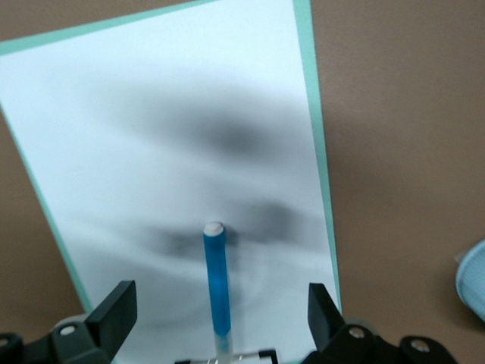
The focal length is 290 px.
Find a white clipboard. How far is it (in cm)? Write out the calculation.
Pixel: (166, 151)
Edge pixels: (40, 203), (328, 173)
Size in pixels = sqrt((328 - 40)^2 + (203 - 173)^2) = 290 px
True size: about 22.4 cm
Depth = focal length * true size / size in pixels = 290 * 22.4 / 290 = 22.4 cm
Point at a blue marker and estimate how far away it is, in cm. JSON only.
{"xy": [216, 280], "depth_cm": 23.1}
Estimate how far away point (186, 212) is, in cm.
22.9
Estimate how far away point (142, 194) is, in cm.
22.5
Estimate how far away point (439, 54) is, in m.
0.20
